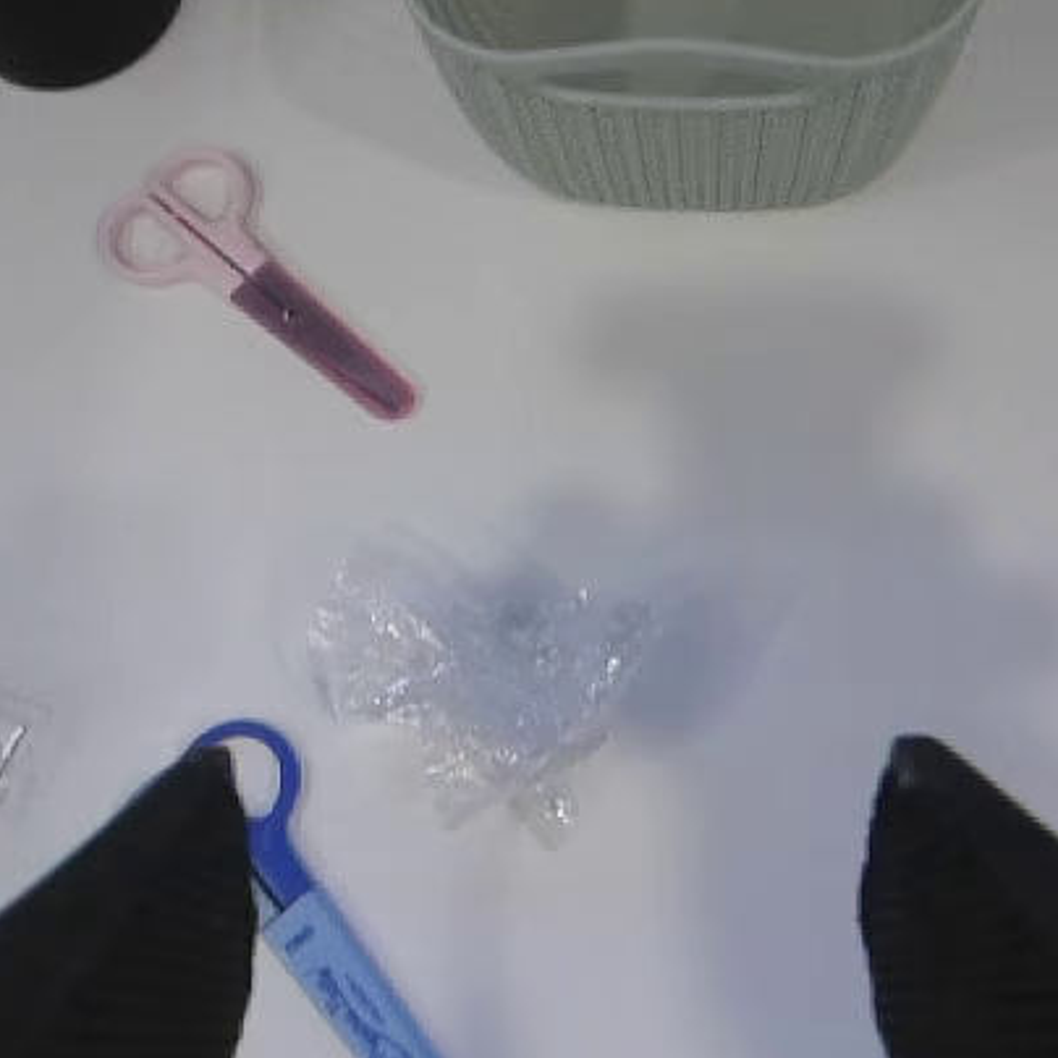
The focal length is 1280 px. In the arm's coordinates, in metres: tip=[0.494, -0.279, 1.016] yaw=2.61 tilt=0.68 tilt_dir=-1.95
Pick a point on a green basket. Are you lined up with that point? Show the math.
Green basket: pixel (637, 66)
Spot straight below the gripper: (640, 808)
Offset right in the picture ≈ 0.006 m
Offset up in the picture ≈ 0.169 m
Picture right, in the arm's axes = (cos(yaw), sin(yaw)) = (cos(2.61), sin(2.61)) = (-0.862, 0.507)
Picture up, in the arm's axes = (-sin(yaw), cos(yaw)) = (-0.507, -0.862)
Move = offset right · picture right + offset up · picture up = 0.006 · (-0.862, 0.507) + 0.169 · (-0.507, -0.862) = (-0.091, -0.143) m
Goal = tip + move = (0.494, -0.279) + (-0.091, -0.143) = (0.403, -0.422) m
Length of the move = √((-0.091)² + (-0.143)²) = 0.169 m
Lined up (within 0.02 m)? 0.169 ≥ 0.02, so no
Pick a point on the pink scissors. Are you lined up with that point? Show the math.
Pink scissors: pixel (218, 255)
Spot straight below the gripper: (640, 808)
Offset right in the picture ≈ -0.131 m
Offset up in the picture ≈ 0.175 m
Picture right, in the arm's axes = (cos(yaw), sin(yaw)) = (cos(2.61), sin(2.61)) = (-0.862, 0.507)
Picture up, in the arm's axes = (-sin(yaw), cos(yaw)) = (-0.507, -0.862)
Move = offset right · picture right + offset up · picture up = -0.131 · (-0.862, 0.507) + 0.175 · (-0.507, -0.862) = (0.024, -0.217) m
Goal = tip + move = (0.494, -0.279) + (0.024, -0.217) = (0.518, -0.496) m
Length of the move = √(0.024² + (-0.217)²) = 0.218 m
Lined up (within 0.02 m)? 0.218 ≥ 0.02, so no
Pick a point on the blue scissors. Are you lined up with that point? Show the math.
Blue scissors: pixel (305, 925)
Spot straight below the gripper: (640, 808)
Offset right in the picture ≈ -0.089 m
Offset up in the picture ≈ -0.028 m
Picture right, in the arm's axes = (cos(yaw), sin(yaw)) = (cos(2.61), sin(2.61)) = (-0.862, 0.507)
Picture up, in the arm's axes = (-sin(yaw), cos(yaw)) = (-0.507, -0.862)
Move = offset right · picture right + offset up · picture up = -0.089 · (-0.862, 0.507) + (-0.028) · (-0.507, -0.862) = (0.091, -0.021) m
Goal = tip + move = (0.494, -0.279) + (0.091, -0.021) = (0.585, -0.300) m
Length of the move = √(0.091² + (-0.021)²) = 0.093 m
Lined up (within 0.02 m)? 0.093 ≥ 0.02, so no
